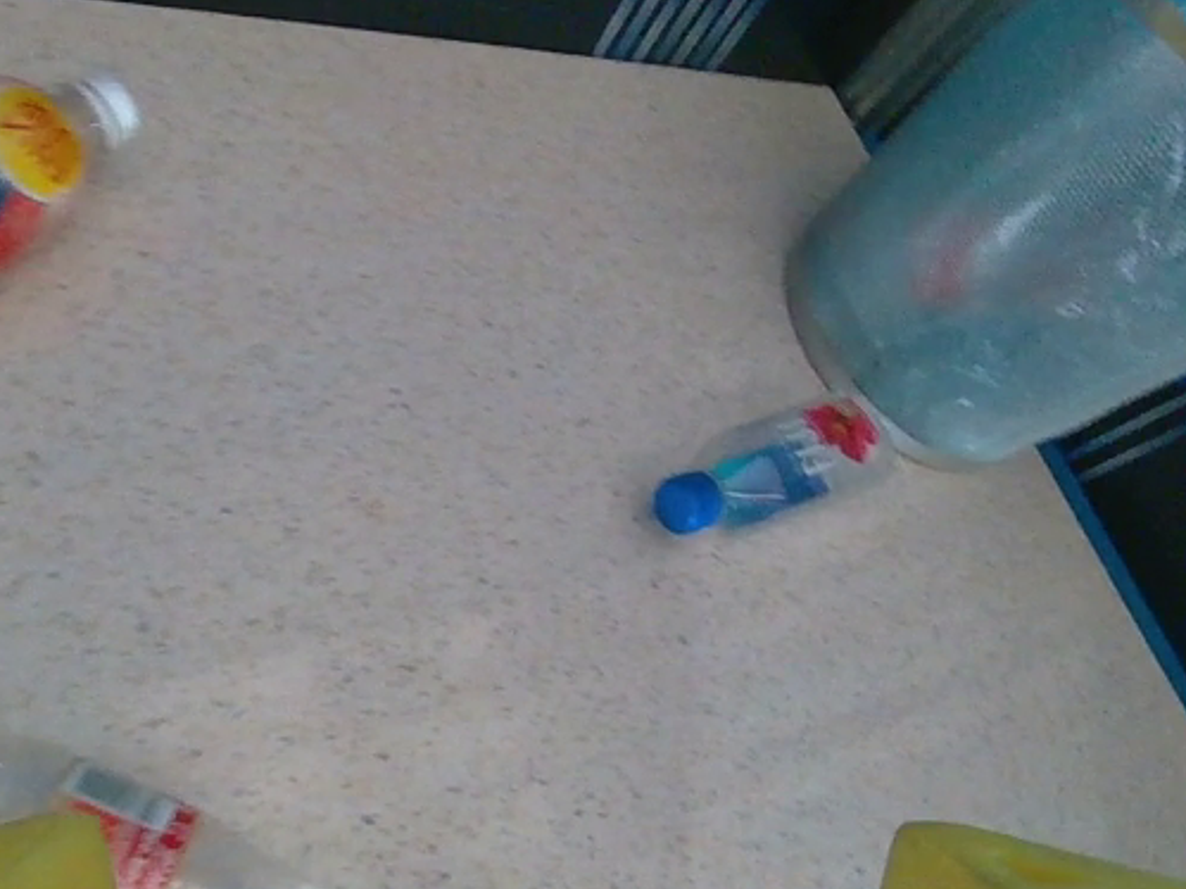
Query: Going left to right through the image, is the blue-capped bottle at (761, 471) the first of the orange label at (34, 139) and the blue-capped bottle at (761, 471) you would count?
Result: No
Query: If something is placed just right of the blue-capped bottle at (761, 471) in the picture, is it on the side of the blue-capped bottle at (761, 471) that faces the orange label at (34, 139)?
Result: No
